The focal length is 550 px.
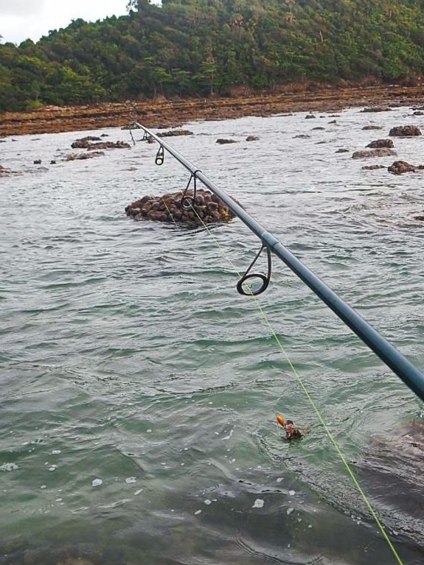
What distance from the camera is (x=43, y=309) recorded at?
732 centimetres

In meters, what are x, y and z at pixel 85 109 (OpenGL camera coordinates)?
(-18.14, 24.79, -77.02)

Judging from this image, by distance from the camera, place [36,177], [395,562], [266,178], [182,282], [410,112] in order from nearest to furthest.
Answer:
[395,562], [182,282], [266,178], [36,177], [410,112]

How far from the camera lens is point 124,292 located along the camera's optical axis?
7.80 metres

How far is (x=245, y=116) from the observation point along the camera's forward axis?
51.2m

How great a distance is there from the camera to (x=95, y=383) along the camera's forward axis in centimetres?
535

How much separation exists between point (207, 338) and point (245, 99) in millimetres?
75012

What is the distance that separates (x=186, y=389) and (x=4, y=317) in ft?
10.5

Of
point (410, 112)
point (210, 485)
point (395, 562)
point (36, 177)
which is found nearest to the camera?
point (395, 562)

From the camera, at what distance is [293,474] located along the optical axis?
152 inches

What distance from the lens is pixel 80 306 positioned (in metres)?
7.38

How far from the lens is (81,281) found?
840cm

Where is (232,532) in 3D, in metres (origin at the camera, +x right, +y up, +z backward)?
(0.13, -1.51, -3.40)

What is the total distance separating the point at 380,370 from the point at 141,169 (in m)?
17.7

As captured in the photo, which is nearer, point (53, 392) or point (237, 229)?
point (53, 392)

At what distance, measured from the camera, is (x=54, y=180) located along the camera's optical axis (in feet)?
66.5

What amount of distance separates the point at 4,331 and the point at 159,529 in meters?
3.98

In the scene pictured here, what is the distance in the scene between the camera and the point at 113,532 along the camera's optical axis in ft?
11.4

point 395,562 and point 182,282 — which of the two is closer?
point 395,562

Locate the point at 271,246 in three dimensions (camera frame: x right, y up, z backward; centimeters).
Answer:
(40, 24, -362)

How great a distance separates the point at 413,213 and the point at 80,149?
23888 mm

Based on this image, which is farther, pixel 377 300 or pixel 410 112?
pixel 410 112

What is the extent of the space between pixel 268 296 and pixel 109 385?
2.73 meters
